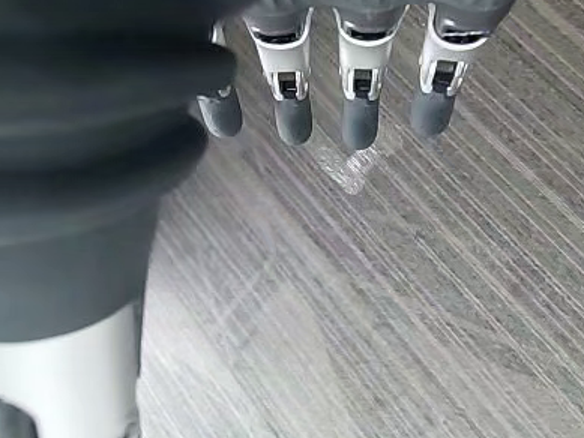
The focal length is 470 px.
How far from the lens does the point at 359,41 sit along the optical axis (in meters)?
0.147

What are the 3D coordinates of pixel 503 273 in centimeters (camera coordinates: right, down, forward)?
(31.0, 8.0, 68.3)

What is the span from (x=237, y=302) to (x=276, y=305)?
5.21 inches

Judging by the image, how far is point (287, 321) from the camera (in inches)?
40.73

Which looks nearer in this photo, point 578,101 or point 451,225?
point 578,101

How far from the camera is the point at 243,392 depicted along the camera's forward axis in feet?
4.011

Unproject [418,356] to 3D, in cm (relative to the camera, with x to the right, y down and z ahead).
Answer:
(22.0, 23.9, 82.8)

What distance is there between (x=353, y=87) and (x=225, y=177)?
0.882 meters

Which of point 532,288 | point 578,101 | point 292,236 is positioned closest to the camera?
point 578,101

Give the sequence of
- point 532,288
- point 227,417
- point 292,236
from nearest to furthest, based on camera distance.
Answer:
point 532,288 → point 292,236 → point 227,417

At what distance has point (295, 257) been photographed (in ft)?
3.165

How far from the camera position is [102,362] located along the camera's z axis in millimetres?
63

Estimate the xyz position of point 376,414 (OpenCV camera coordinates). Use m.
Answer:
(0.164, 0.379, 0.934)

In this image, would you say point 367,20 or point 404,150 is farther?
point 404,150

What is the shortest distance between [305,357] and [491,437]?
0.394 m

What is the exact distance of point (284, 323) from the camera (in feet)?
3.426

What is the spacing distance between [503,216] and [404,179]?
0.161m

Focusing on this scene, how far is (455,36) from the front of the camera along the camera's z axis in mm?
140

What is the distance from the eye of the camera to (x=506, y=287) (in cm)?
68.7

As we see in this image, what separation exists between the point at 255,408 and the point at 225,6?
1.248 metres

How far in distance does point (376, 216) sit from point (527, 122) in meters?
0.287

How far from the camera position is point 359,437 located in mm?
986
